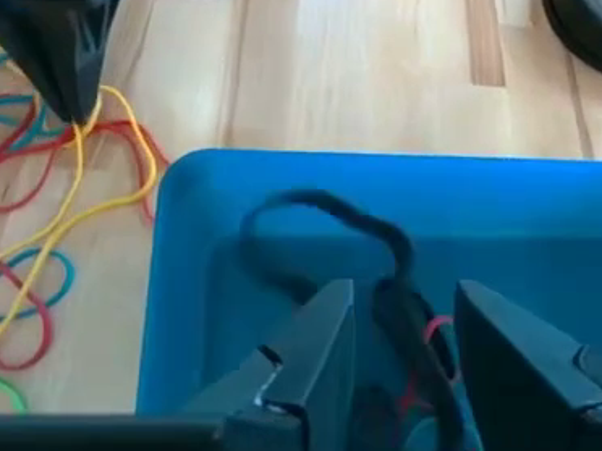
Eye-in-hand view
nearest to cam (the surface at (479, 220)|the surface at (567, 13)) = surface at (479, 220)
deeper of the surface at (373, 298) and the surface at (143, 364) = surface at (373, 298)
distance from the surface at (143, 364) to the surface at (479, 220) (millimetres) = 171
